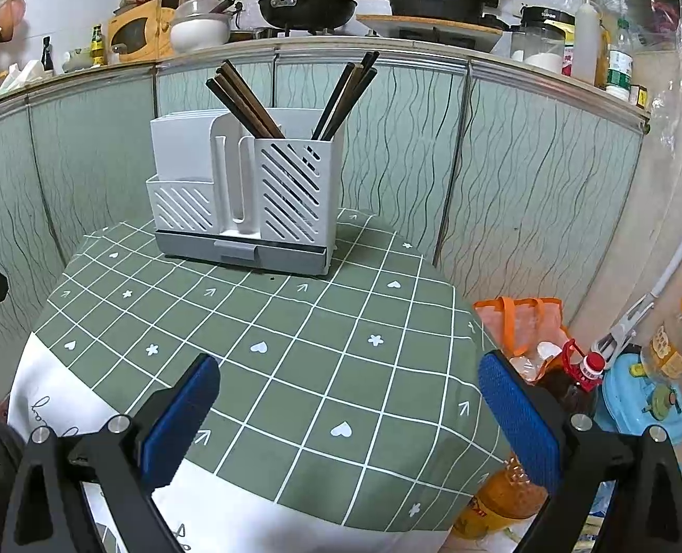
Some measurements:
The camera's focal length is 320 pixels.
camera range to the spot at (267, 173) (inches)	12.6
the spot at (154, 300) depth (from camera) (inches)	12.8
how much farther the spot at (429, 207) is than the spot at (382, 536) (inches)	21.1
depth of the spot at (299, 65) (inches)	24.8
